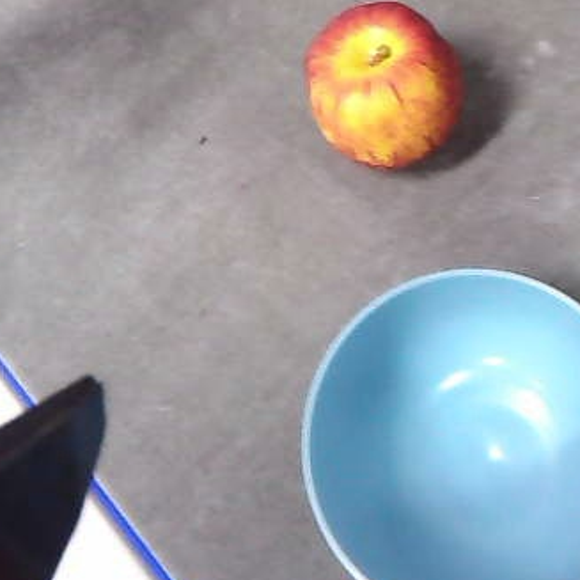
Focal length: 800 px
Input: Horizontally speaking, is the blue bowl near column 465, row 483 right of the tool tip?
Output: Yes
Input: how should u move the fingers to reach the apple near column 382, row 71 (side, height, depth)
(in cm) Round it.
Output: right 1, up 0 and forward 25
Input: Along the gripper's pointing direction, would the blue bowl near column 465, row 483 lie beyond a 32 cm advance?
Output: No
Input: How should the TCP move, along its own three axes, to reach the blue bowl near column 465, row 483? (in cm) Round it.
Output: right 4, down 14 and forward 15
